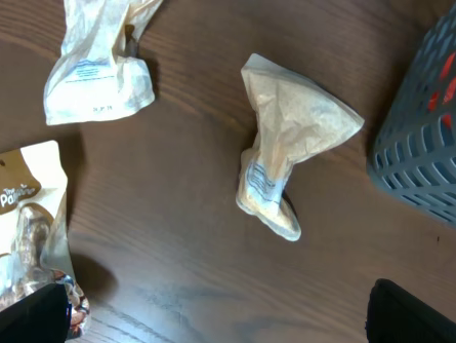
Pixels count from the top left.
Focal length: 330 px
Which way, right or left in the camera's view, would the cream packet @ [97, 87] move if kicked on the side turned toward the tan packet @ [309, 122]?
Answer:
Left
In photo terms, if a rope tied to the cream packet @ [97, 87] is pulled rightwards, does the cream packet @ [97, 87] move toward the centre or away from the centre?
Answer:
Toward the centre
